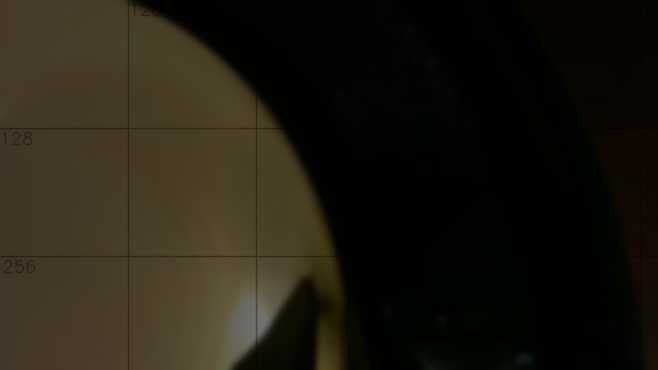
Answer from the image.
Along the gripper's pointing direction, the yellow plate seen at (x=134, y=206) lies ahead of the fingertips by 23 mm.
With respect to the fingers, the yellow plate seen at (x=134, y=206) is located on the left.
